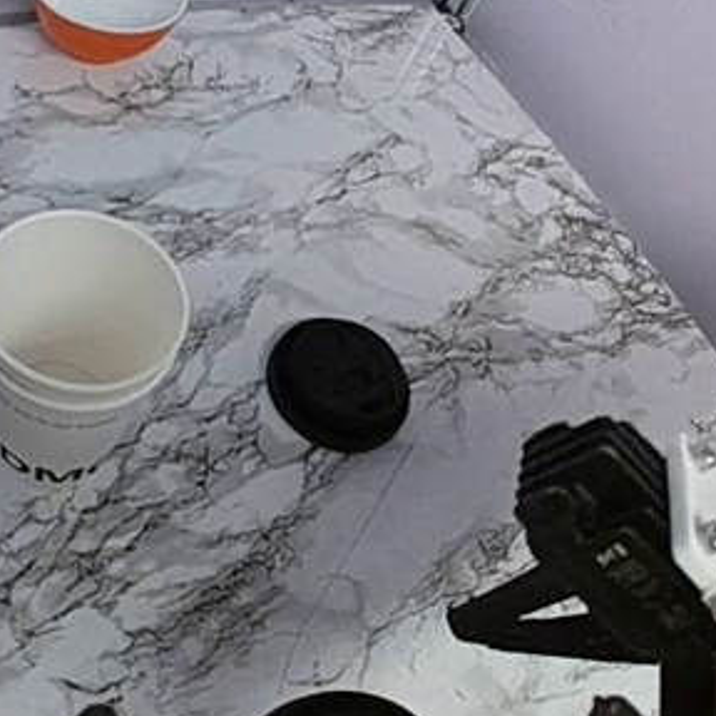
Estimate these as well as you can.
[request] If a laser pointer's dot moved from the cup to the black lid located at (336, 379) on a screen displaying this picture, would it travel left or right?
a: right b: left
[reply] a
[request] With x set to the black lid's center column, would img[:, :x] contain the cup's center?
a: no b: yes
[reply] b
